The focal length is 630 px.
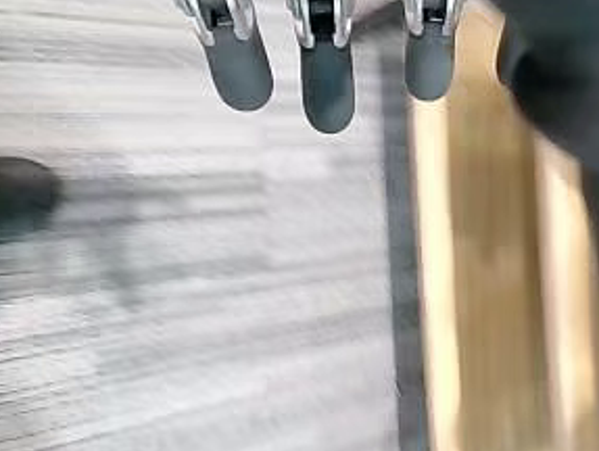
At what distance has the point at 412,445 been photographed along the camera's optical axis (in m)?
0.75

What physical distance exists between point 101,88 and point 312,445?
0.42m

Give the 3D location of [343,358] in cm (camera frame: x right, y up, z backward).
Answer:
(5.1, -14.8, -71.2)

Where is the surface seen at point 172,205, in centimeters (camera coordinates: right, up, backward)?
(-12.0, 2.0, -63.1)

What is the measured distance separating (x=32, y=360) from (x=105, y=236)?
0.12 meters

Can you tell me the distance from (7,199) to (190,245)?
16.1cm

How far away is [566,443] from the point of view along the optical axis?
46.4cm

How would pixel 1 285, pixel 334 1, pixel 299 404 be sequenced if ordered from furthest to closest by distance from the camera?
pixel 299 404, pixel 1 285, pixel 334 1

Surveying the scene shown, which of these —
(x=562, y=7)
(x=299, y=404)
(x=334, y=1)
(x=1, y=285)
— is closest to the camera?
(x=562, y=7)

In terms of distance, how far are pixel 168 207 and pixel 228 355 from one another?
16.1 cm

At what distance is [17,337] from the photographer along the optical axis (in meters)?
0.58

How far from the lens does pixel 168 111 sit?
0.63m

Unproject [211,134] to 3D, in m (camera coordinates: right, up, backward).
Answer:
(-0.085, 0.091, -0.643)

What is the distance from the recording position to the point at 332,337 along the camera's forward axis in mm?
705

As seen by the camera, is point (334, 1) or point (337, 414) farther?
point (337, 414)

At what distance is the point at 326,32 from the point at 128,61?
496 mm

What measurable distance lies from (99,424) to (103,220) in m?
0.19

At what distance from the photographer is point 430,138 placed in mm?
624

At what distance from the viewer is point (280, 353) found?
0.68 metres

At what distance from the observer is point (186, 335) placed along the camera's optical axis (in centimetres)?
64.1

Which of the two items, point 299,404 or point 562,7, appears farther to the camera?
point 299,404

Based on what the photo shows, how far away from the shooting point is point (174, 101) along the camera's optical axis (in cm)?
62.7

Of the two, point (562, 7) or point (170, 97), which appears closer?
point (562, 7)
